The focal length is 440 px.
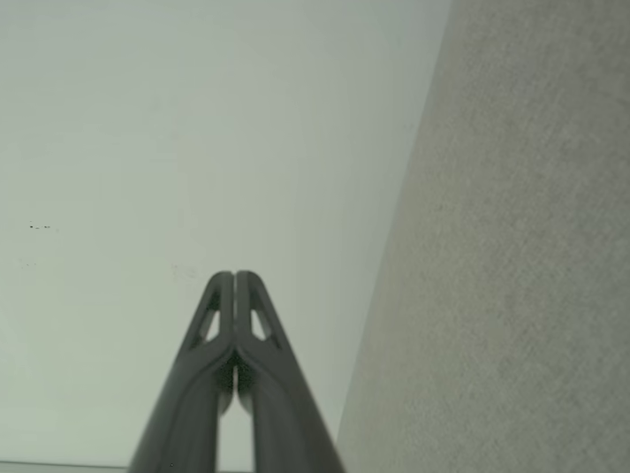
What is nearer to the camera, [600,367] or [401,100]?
[600,367]

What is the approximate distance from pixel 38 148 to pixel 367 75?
1.491 ft

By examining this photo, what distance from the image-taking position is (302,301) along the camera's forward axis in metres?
0.761

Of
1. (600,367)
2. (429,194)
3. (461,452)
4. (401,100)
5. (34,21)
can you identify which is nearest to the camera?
(600,367)

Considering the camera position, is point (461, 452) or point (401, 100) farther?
point (401, 100)

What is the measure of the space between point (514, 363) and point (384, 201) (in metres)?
0.484

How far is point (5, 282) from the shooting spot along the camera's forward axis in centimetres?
58.3

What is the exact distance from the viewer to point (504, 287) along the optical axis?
0.728 ft

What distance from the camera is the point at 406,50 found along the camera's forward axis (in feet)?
1.880

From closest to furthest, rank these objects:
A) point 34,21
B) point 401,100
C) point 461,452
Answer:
1. point 461,452
2. point 34,21
3. point 401,100

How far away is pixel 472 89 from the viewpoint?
0.257 meters

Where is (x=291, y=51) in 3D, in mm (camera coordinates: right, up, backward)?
(-31, 229, -550)

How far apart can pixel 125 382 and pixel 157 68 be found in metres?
0.514

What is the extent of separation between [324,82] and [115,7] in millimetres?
272

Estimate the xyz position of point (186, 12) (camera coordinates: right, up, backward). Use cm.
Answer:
(-15.1, 26.7, -50.4)

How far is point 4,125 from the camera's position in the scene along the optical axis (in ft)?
1.711

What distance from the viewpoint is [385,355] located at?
14.39 inches

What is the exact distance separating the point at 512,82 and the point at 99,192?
0.547m

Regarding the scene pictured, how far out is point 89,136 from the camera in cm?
55.4

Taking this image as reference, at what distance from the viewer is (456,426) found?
0.257 meters

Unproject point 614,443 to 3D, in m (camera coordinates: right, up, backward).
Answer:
(0.102, -0.071, -0.161)

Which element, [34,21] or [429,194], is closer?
[429,194]

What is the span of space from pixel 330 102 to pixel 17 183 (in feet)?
1.498
